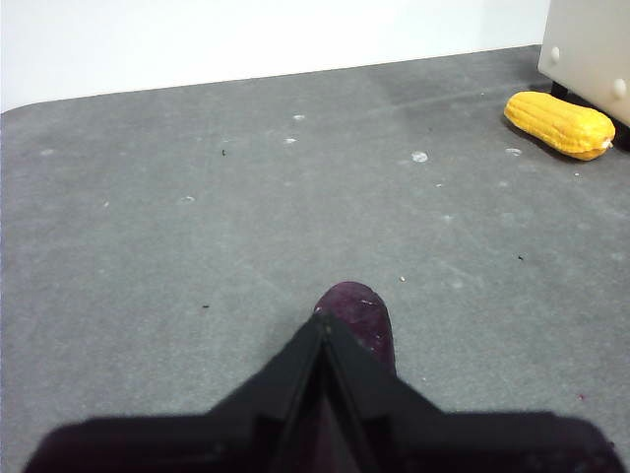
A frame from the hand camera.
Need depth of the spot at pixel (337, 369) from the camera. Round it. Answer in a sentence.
The spot at pixel (337, 369) is at a depth of 0.10 metres.

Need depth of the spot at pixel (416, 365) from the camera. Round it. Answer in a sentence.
The spot at pixel (416, 365) is at a depth of 0.25 metres.

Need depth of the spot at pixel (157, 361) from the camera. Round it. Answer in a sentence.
The spot at pixel (157, 361) is at a depth of 0.26 metres.

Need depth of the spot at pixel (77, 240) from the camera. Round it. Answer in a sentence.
The spot at pixel (77, 240) is at a depth of 0.37 metres.

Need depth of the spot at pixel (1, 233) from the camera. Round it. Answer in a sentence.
The spot at pixel (1, 233) is at a depth of 0.39 metres.

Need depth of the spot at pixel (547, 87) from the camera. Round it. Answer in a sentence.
The spot at pixel (547, 87) is at a depth of 0.58 metres.

